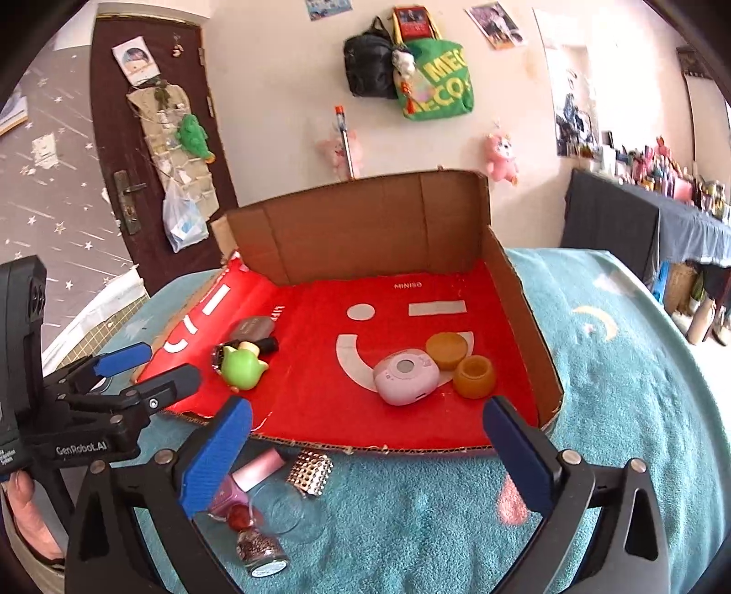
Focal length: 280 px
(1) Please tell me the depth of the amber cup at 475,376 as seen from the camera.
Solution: 0.202 metres
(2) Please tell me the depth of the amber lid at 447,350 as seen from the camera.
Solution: 0.230 metres
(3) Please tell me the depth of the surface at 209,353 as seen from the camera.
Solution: 0.293 metres
